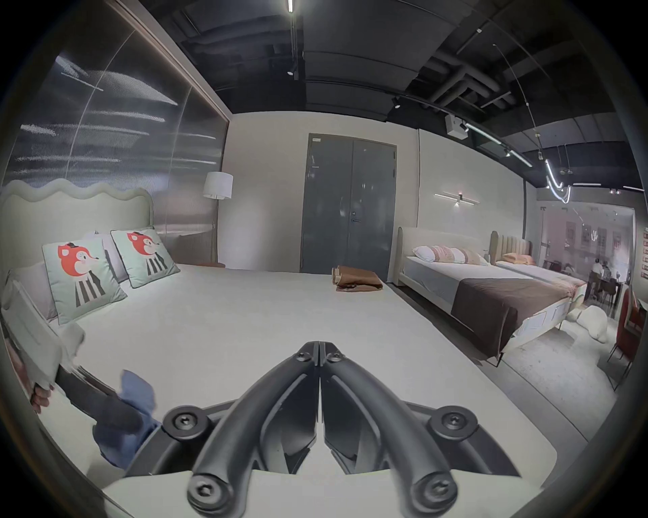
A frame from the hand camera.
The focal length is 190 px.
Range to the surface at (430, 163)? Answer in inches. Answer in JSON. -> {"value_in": 111.3}
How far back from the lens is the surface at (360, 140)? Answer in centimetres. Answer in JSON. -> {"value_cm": 271.0}
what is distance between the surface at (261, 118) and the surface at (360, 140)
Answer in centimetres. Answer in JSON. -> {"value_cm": 168.9}
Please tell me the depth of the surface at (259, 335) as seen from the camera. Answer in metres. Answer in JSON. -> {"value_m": 0.560}
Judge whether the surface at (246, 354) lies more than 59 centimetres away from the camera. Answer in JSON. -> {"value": false}
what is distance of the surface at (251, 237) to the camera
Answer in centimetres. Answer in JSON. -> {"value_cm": 285.6}
